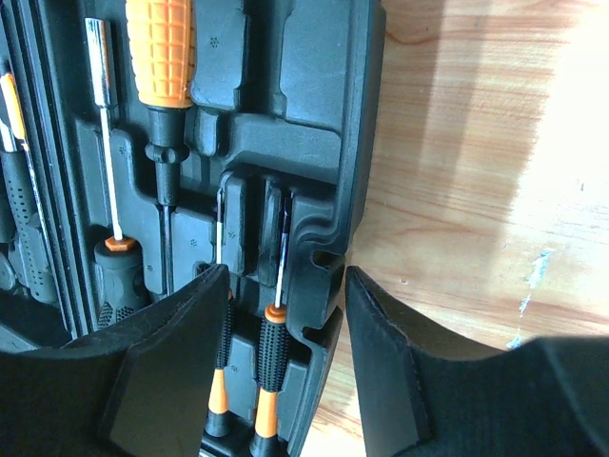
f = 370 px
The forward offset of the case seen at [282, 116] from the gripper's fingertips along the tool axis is 2.6 cm.
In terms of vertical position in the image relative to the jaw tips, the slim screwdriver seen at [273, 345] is further down.
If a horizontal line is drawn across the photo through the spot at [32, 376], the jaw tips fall above it.
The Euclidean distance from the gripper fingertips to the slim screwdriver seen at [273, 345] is 3.0 cm.
